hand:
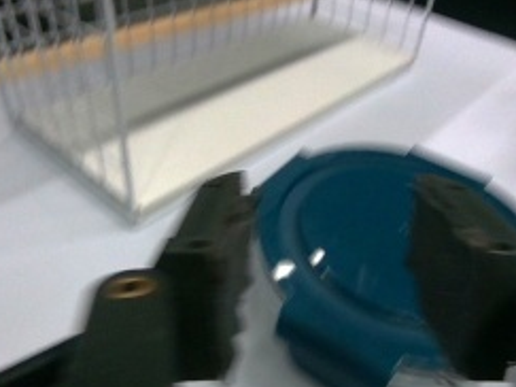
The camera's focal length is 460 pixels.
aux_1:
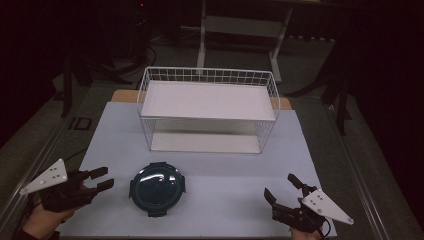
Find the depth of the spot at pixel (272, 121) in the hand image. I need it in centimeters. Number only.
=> 39.9
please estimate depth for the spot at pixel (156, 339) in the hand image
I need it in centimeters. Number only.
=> 6.1
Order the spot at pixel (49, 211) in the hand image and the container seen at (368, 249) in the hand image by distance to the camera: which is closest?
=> container seen at (368, 249) in the hand image
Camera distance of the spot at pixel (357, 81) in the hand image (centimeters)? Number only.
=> 47.4
